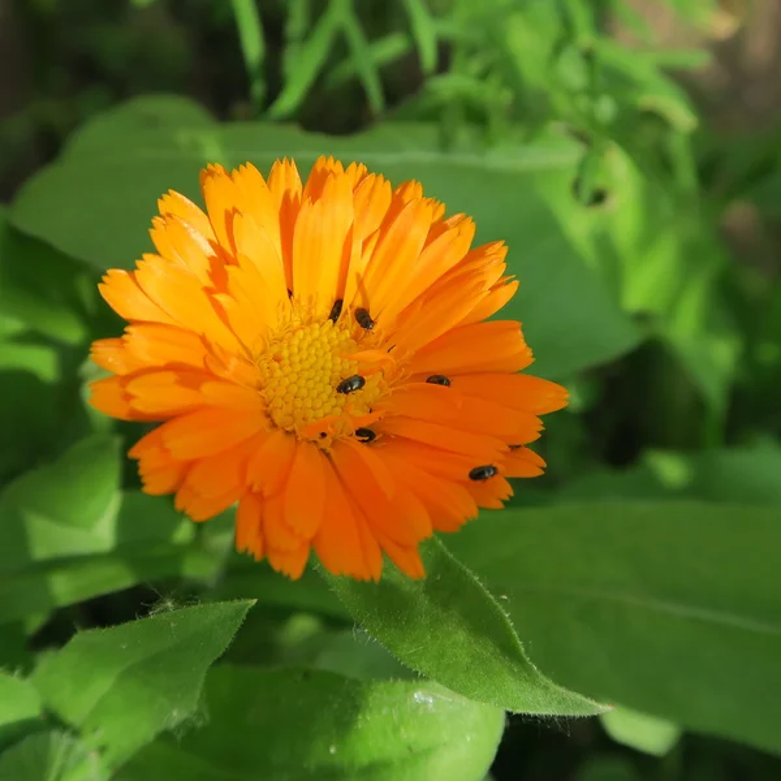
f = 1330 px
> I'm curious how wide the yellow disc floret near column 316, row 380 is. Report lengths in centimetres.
approximately 1.5 cm
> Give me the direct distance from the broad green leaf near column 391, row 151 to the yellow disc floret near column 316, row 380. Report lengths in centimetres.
approximately 5.2 cm
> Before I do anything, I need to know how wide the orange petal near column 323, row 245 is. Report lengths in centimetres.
approximately 0.6 cm
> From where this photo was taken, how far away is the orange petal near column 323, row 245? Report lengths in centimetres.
approximately 15.1 cm
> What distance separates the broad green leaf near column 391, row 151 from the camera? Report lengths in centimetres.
approximately 19.7 cm
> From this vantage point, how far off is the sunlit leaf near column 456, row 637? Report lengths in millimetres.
approximately 142 mm
